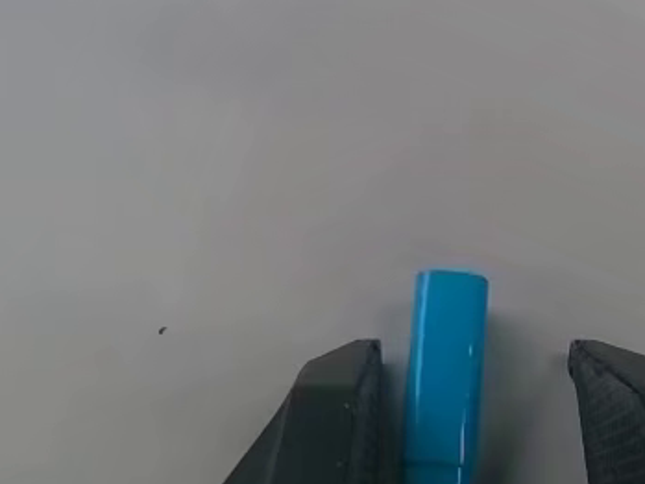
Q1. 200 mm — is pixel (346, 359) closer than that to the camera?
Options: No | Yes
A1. Yes

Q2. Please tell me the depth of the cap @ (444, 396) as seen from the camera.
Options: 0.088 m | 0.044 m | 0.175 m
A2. 0.088 m

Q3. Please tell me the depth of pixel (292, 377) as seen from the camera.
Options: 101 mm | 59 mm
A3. 101 mm

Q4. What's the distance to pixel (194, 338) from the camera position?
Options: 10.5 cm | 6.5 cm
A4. 10.5 cm

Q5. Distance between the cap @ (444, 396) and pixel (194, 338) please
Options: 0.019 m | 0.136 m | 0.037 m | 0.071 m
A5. 0.037 m

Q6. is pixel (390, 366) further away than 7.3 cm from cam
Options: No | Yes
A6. Yes

